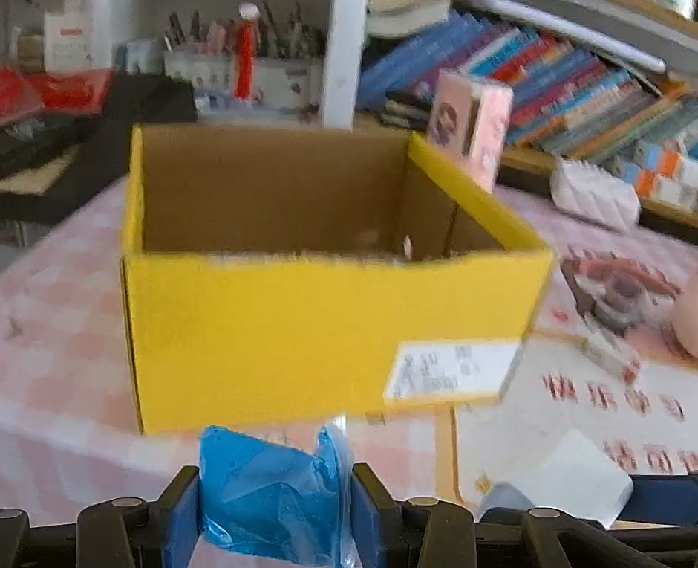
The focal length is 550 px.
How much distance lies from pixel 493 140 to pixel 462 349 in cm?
31.7

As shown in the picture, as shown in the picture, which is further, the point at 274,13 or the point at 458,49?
the point at 274,13

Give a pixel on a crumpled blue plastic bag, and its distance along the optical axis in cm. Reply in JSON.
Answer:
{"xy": [269, 508], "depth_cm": 12.7}

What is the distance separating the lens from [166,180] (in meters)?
0.427

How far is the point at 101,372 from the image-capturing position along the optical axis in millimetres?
330

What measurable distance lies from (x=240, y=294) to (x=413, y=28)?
61.3 centimetres

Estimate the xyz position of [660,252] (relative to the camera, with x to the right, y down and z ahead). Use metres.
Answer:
(0.441, -0.054, 0.695)

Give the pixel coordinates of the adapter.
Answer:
(559,476)

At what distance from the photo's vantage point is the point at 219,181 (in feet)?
1.450

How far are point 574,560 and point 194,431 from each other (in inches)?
10.03

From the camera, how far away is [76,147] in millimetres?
605

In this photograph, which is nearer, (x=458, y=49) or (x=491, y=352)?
(x=491, y=352)

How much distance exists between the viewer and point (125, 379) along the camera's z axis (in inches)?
12.92

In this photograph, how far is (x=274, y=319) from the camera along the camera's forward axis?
27.3cm

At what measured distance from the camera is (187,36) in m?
0.906

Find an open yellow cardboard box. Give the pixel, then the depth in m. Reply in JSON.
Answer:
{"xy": [324, 335], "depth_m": 0.289}

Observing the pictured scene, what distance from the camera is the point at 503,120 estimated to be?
1.847ft

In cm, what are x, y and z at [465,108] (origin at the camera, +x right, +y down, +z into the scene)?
(12.1, -18.0, 54.2)

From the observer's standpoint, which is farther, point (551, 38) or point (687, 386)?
point (551, 38)

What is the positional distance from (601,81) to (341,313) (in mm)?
701
